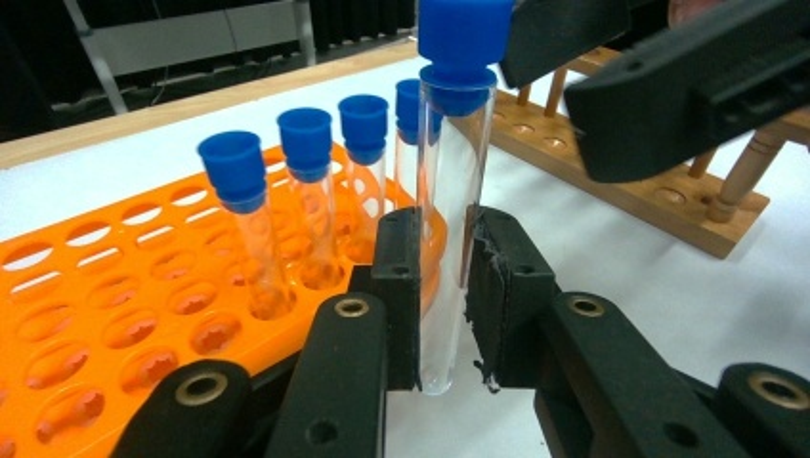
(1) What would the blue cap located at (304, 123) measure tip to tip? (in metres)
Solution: Roughly 0.023m
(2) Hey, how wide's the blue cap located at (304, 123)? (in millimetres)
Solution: Roughly 14mm
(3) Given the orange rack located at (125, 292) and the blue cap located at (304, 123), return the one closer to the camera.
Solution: The blue cap
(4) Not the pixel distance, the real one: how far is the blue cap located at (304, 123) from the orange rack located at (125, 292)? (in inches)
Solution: Roughly 4.2in
